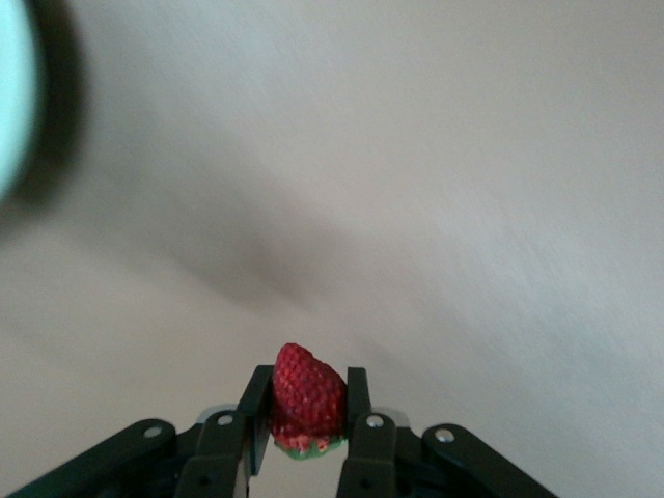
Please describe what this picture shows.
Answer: A black two-jawed gripper holds a red, berry-like object above a plain, pale surface, with a blurred light turquoise object at the upper left.
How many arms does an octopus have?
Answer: Eight arms.
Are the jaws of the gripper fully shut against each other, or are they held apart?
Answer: The jaws are held apart by the object between them.
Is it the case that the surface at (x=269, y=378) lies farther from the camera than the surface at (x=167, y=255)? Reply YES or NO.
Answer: NO.
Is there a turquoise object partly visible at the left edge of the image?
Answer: Yes, there is.
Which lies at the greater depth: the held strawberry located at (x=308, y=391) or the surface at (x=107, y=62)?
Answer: The surface at (x=107, y=62).
